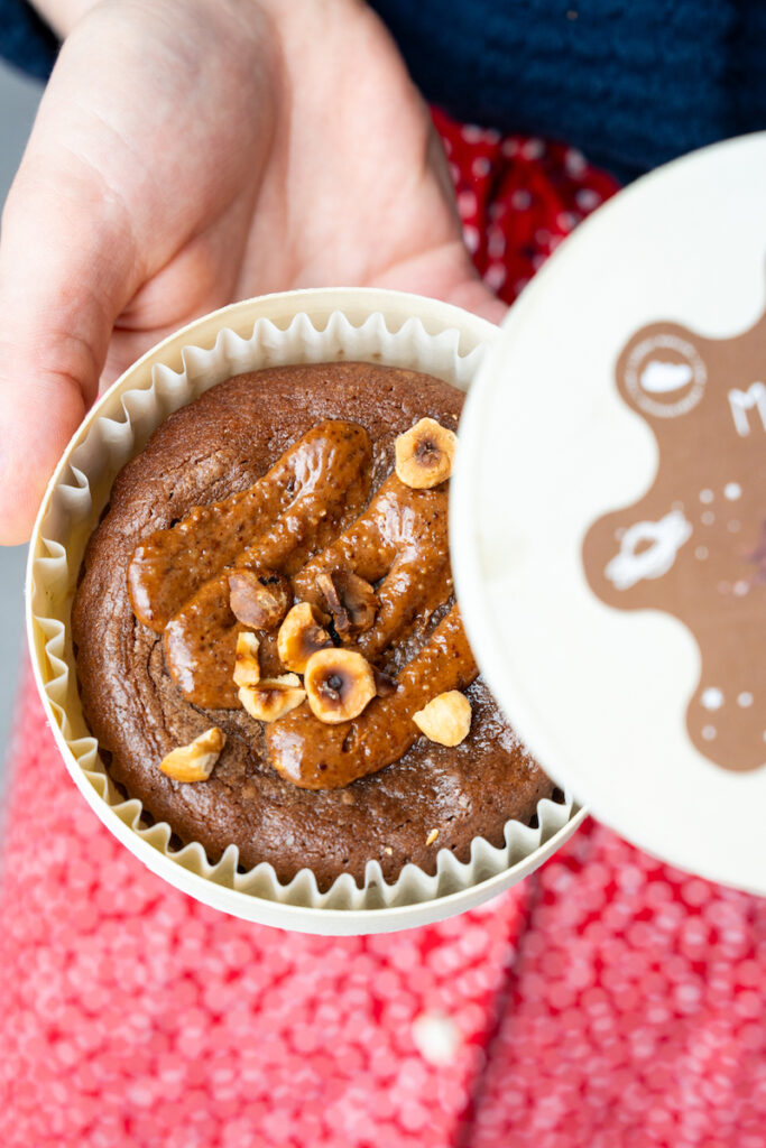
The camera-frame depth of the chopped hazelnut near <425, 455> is 27 cm.
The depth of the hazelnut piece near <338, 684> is 25 cm.
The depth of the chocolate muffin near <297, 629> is 25 cm.
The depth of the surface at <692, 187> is 22 cm.
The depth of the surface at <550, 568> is 22 cm.
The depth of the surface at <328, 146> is 36 cm.
